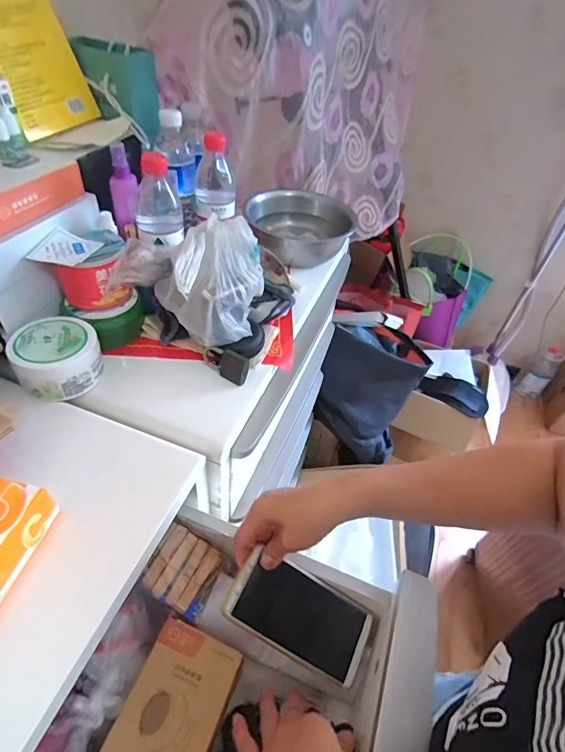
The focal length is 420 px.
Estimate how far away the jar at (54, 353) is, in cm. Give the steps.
Opposite edges: (6, 357), (102, 357)
Actual size ≈ 11.6 cm
Apparent size = 102 - 6 = 96 px
Depth = focal length * actual size / apparent size = 420 * 11.6 / 96 = 50.8 cm
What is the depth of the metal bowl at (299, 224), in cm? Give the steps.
Opposite edges: (245, 219), (356, 219)
Actual size ≈ 20.7 cm
Apparent size = 356 - 245 = 111 px
Depth = focal length * actual size / apparent size = 420 * 20.7 / 111 = 78.3 cm
